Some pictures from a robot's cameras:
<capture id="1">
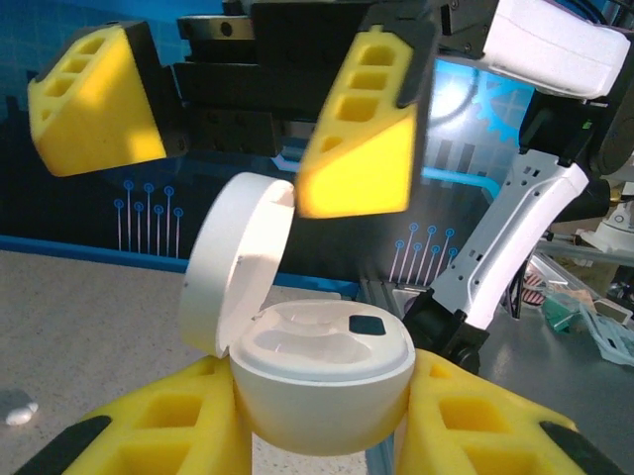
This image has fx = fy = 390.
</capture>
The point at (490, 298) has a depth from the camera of 41.0 cm.
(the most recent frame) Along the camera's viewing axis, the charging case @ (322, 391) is 6.4 cm out.
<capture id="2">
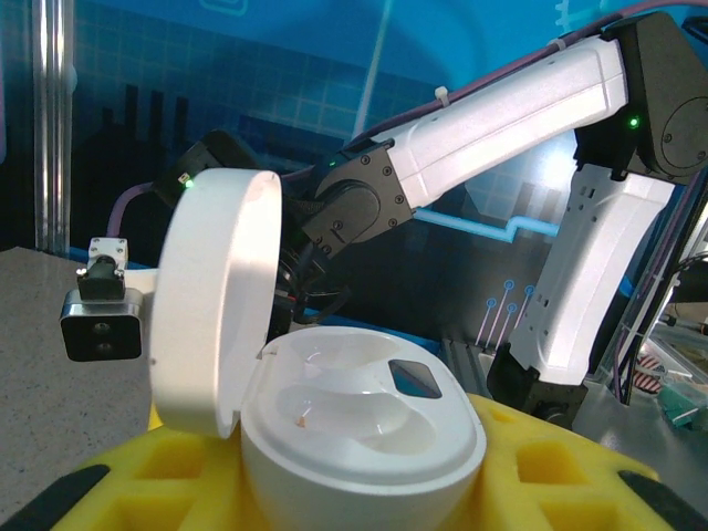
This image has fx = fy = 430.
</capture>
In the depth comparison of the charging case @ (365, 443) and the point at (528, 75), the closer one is the charging case @ (365, 443).
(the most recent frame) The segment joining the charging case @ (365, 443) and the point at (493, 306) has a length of 72.6 cm.
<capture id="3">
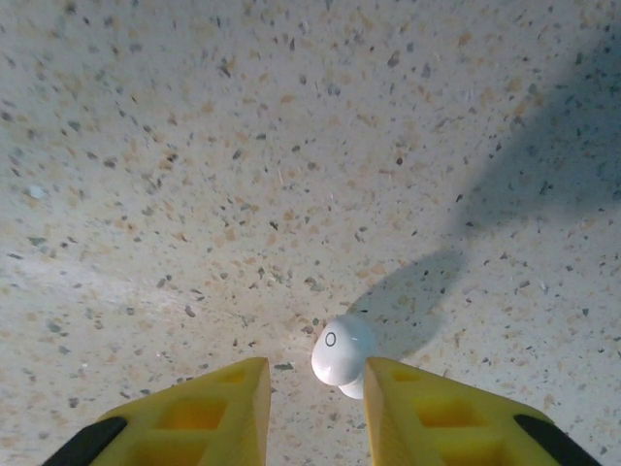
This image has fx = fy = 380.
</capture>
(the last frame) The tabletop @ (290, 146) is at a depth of 10.6 cm.
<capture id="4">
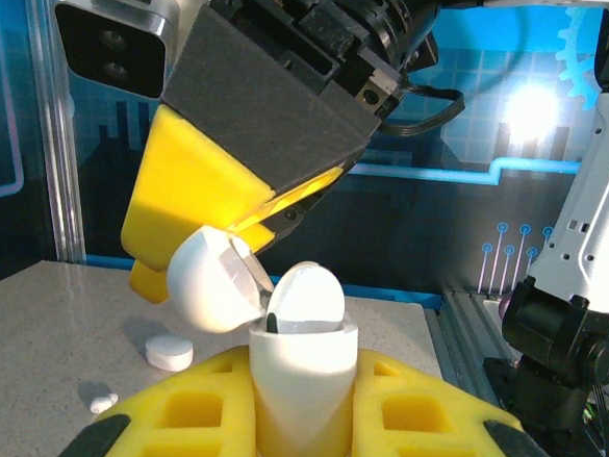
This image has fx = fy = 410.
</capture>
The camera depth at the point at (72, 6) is 14.4 cm.
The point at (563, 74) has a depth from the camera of 61.6 cm.
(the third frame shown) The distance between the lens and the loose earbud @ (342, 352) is 11.0 cm.
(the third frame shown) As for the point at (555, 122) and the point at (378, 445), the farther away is the point at (555, 122).
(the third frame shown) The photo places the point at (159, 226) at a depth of 10.7 cm.
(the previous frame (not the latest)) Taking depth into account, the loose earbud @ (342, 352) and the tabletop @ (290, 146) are 6.1 cm apart.
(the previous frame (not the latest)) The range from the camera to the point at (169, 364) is 11.5 cm.
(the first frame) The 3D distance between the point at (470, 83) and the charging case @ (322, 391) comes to 69.5 cm.
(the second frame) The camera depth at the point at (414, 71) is 64.9 cm.
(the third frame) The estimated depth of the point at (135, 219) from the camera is 10.6 cm.
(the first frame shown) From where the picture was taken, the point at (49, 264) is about 64.8 cm away.
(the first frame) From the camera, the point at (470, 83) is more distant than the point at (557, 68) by 33.1 cm.
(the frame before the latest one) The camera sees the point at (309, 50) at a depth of 10.1 cm.
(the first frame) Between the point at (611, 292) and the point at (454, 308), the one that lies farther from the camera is the point at (611, 292).
